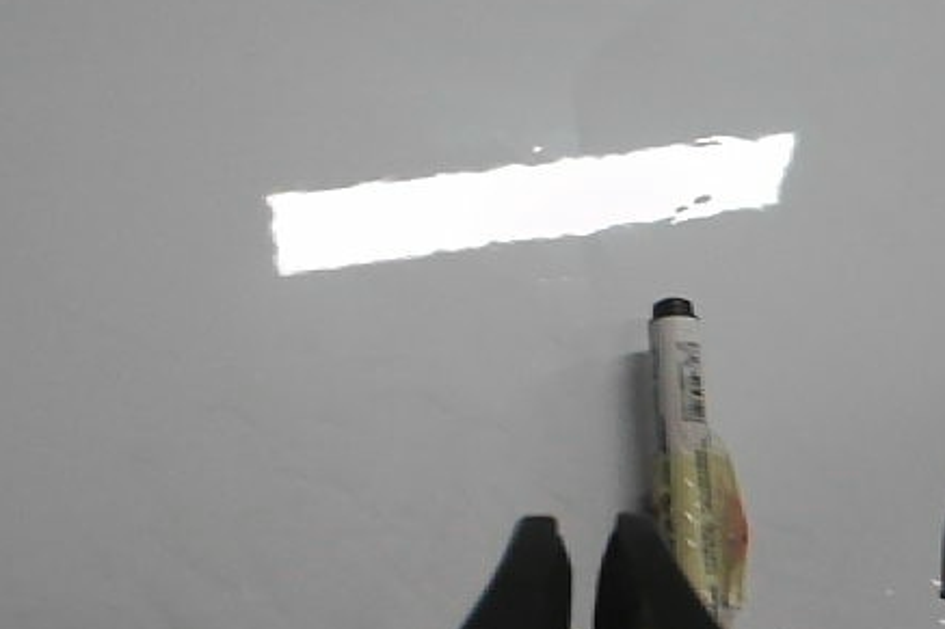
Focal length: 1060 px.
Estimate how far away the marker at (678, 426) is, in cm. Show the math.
Real size: about 9.2 cm
Edge pixels: (653, 317), (725, 622)
Size in pixels = sqrt((725 - 653)^2 + (622 - 317)^2) = 313 px
Depth = focal length * real size / size in pixels = 1060 * 9.2 / 313 = 31.2 cm
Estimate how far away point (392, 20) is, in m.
0.36
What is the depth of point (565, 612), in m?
0.09
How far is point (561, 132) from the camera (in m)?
0.37
